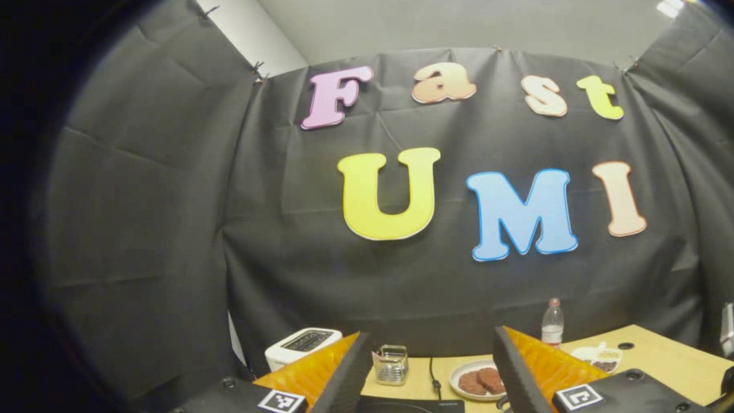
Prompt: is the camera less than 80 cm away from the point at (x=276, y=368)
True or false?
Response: True.

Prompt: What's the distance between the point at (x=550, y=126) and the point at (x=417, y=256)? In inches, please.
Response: 30.7 in.

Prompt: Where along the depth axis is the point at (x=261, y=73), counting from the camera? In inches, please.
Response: 52.2 in.

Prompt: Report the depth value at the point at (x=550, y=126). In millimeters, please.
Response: 783 mm.

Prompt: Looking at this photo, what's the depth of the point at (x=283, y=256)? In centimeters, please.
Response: 93.3 cm.

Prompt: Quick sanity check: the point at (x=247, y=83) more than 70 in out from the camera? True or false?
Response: False.

